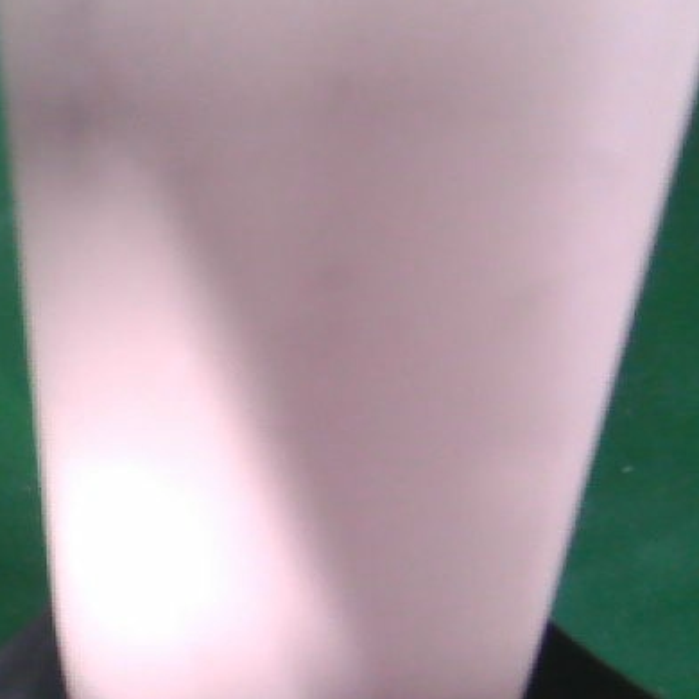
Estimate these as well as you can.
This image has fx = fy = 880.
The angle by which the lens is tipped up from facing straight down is 28 degrees.
